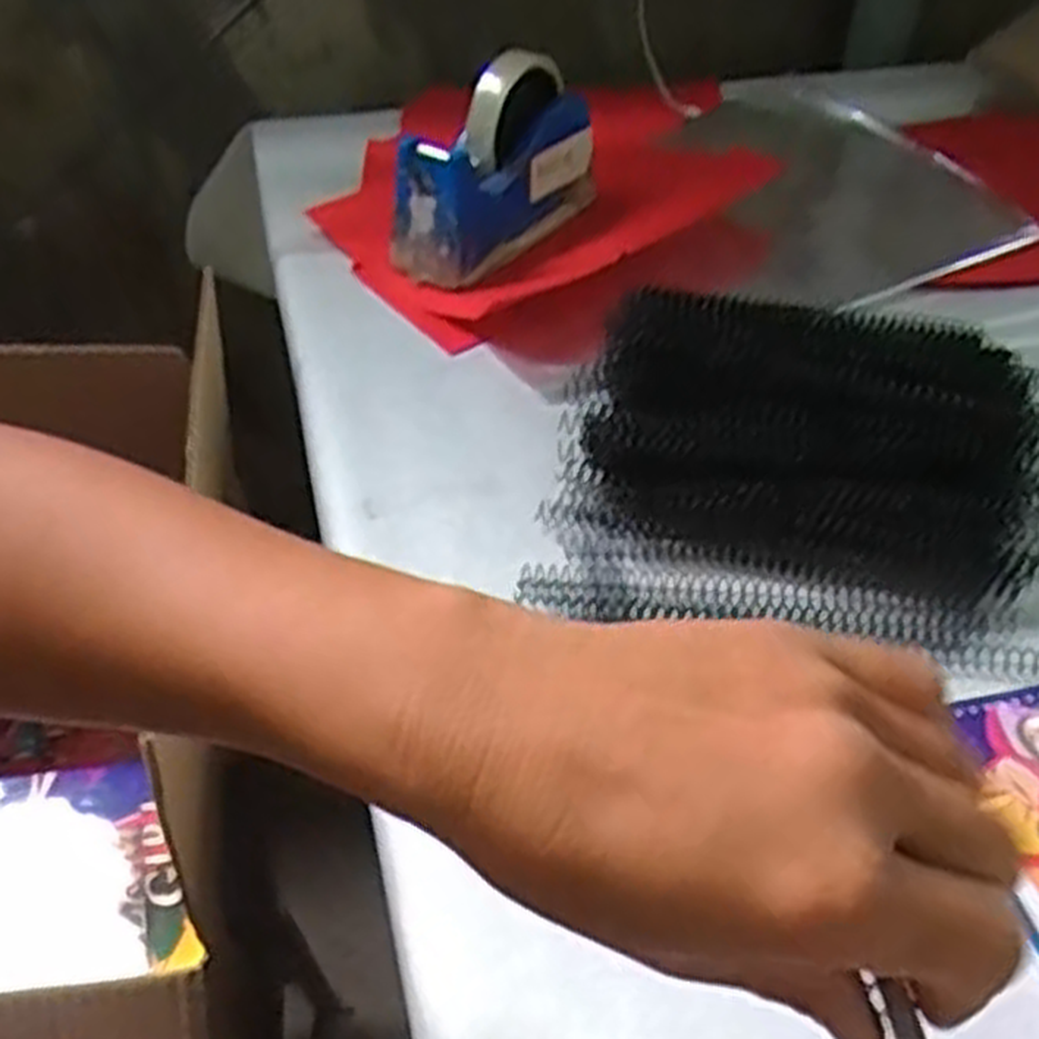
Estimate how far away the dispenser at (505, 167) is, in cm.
72.1
